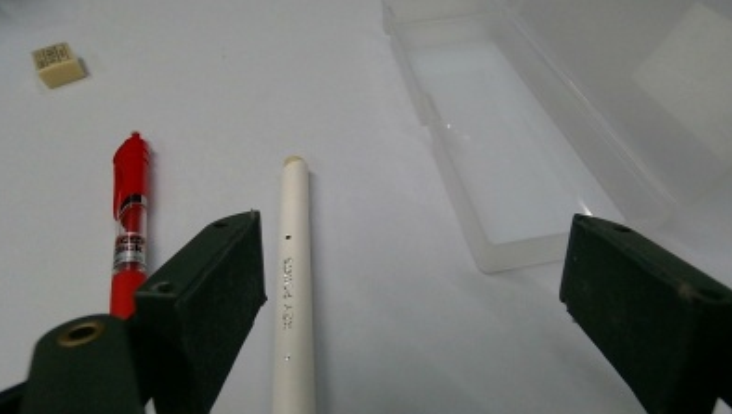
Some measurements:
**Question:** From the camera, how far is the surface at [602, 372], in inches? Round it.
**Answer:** 5 inches

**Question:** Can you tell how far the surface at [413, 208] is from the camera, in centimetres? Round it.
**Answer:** 18 centimetres

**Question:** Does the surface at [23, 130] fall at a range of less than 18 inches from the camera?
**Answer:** Yes

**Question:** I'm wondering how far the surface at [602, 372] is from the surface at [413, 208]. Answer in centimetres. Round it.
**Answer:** 9 centimetres

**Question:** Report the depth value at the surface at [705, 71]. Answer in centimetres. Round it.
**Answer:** 18 centimetres

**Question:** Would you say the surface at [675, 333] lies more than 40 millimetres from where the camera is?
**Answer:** Yes

